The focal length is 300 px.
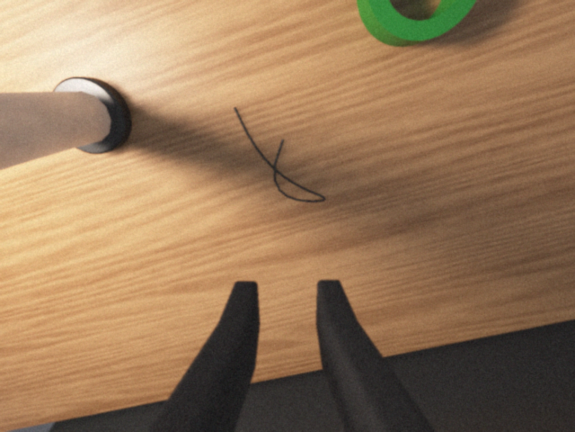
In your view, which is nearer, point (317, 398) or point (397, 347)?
point (397, 347)

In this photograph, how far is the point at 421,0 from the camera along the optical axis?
0.319 m

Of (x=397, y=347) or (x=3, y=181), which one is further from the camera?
(x=397, y=347)

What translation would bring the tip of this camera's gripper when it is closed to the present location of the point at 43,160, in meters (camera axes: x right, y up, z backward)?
(-0.329, 0.108, -0.288)

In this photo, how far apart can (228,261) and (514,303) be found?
0.455 metres

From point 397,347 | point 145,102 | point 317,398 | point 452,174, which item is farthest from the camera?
point 317,398

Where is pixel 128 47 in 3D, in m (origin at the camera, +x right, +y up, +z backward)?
(-0.184, 0.195, -0.345)

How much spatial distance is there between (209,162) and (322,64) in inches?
7.27

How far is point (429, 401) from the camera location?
0.551 meters

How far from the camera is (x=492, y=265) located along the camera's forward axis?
44.4 cm

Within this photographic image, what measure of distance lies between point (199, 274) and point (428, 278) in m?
0.355

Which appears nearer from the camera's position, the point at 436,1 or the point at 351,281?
the point at 436,1

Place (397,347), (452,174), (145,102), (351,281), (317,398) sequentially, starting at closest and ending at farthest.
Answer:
(145,102)
(452,174)
(351,281)
(397,347)
(317,398)

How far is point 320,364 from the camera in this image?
0.534 m

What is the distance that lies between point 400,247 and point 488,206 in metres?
0.129

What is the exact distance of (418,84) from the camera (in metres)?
0.351

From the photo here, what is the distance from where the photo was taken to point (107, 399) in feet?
1.922

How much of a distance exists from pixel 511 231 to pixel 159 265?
1.709ft

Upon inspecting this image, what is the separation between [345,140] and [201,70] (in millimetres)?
193

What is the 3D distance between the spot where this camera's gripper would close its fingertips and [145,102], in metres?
0.355

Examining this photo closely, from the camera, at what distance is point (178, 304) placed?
48.9 cm

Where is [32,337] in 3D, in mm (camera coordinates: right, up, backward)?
(-452, -214, -527)

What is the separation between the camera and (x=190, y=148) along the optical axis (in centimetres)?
38.8

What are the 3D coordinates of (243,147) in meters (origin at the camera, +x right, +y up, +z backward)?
(-0.058, 0.089, -0.386)

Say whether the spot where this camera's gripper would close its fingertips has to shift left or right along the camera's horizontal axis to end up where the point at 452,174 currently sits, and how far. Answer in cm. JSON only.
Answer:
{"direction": "right", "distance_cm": 21.8}

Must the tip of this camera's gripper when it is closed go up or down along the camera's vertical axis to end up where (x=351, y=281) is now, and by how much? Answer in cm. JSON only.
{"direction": "down", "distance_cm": 6.8}

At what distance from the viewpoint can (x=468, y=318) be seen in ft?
1.587
